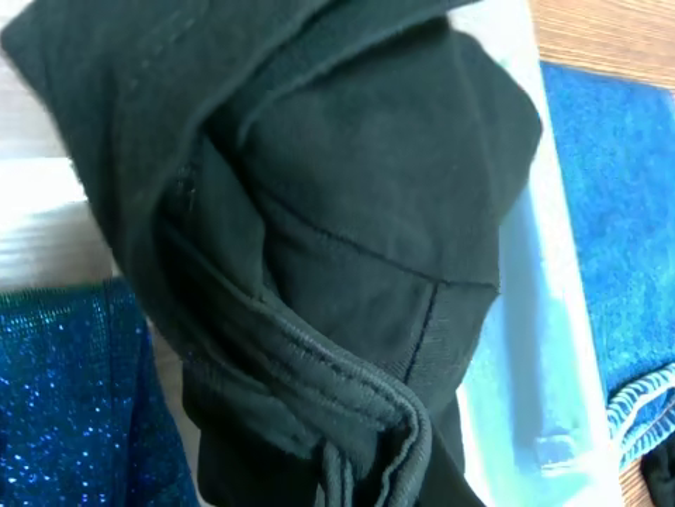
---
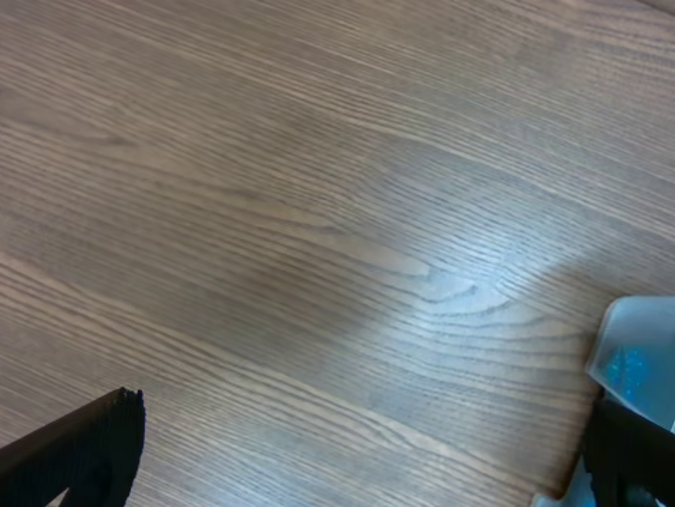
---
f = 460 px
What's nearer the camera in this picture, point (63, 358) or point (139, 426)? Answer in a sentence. Measured from the camera, the closer of point (63, 358) and point (139, 426) is point (139, 426).
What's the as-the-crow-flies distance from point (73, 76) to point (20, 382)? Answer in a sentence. Point (20, 382) lies at a distance from point (73, 76) of about 24.5 cm.
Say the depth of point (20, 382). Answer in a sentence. From the viewpoint of this photo, point (20, 382) is 37.2 cm away.
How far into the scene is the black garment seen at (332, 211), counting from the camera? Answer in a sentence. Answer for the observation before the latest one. The black garment seen at (332, 211) has a depth from the camera of 7.8 cm.
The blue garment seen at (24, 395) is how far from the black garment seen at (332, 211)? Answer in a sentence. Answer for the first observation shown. Measured in 3D, the distance from the black garment seen at (332, 211) to the blue garment seen at (24, 395) is 13.3 cm.
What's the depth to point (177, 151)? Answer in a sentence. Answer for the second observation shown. Point (177, 151) has a depth from the camera of 36.4 cm.
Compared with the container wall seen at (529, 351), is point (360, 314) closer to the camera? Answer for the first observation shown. Yes
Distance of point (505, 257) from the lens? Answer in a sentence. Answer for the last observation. Seen from the camera, point (505, 257) lies at a depth of 34.9 cm.
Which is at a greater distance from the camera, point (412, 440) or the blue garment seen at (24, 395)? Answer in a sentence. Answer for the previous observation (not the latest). Of point (412, 440) and the blue garment seen at (24, 395), the more distant from the viewpoint is the blue garment seen at (24, 395).
